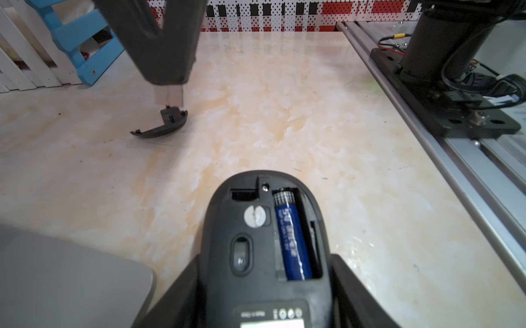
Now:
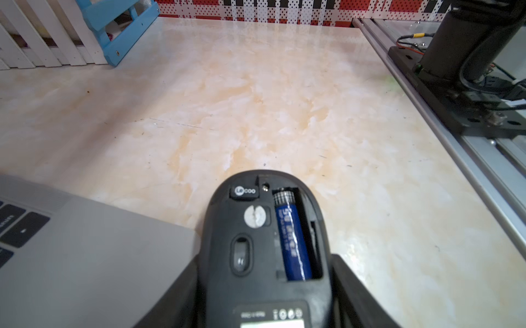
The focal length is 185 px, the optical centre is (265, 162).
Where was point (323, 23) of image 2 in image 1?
[307, 28]
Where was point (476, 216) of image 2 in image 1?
[459, 228]
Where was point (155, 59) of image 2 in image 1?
[133, 75]
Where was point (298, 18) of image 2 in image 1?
[282, 25]
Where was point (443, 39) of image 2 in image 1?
[421, 39]
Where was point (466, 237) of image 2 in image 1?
[448, 253]
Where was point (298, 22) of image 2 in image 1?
[283, 29]
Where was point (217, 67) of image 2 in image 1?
[195, 79]
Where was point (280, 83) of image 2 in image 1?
[259, 93]
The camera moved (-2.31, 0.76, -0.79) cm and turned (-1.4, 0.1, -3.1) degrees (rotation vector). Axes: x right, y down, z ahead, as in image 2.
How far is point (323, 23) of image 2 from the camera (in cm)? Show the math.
Match in image 1: (307, 28)
Lens distortion: small, but non-square pixels can throw off triangulation
Depth by eye ≈ 45.7 cm
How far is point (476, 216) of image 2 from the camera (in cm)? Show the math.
Match in image 1: (459, 228)
Lens distortion: small
Without the rotation = (459, 228) rotated by (1.4, -0.1, 3.1) degrees = (453, 233)
Shift in x = 453 - 476 = -23 px
Pixels from centre = 453 - 265 = 188 px
Depth = (focal length · move right - pixels from centre · move ahead) / shift = (185 · (-2.31) - 188 · (-0.79)) / (-23) = (-427.35 - (-148.52)) / (-23) = -278.83 / (-23) = 12.1 cm
